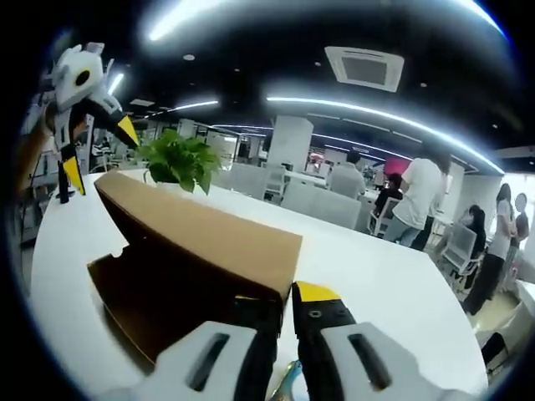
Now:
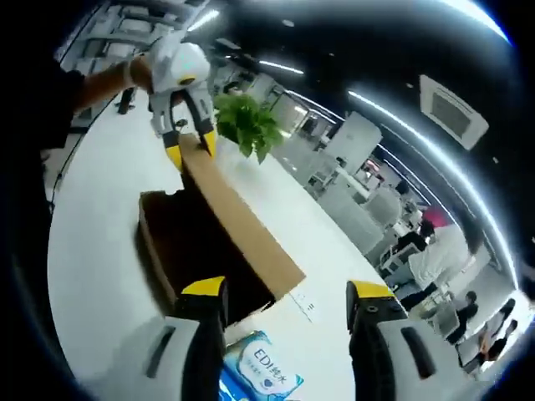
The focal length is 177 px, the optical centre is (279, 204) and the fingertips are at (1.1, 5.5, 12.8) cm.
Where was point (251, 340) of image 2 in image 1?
[292, 377]
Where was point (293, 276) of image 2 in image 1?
[288, 246]
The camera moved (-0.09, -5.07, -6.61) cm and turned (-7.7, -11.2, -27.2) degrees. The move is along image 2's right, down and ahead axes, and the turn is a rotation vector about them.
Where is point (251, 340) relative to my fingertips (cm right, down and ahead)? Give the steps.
In image 1: (292, 377)
Lens distortion: too large to triangulate
Estimated depth ≈ 23.3 cm
Right of the camera ≈ -4.8 cm
Down from the camera ≈ 23.3 cm
From the fingertips = (right, down, depth) - fingertips = (-4.8, 23.3, 23.3) - (1.1, 5.5, 12.8) = (-5.9, 17.8, 10.5) cm
Is that point where the fingertips would close? no
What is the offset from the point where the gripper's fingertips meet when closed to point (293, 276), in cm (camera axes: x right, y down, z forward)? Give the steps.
In image 1: (288, 246)
Lens distortion: too large to triangulate
Estimated depth ≈ 16.4 cm
Right of the camera ≈ 1.4 cm
Down from the camera ≈ 7.1 cm
From the fingertips = (right, down, depth) - fingertips = (1.4, 7.1, 16.4) - (1.1, 5.5, 12.8) = (0.3, 1.6, 3.6) cm
Is that point where the fingertips would close? no
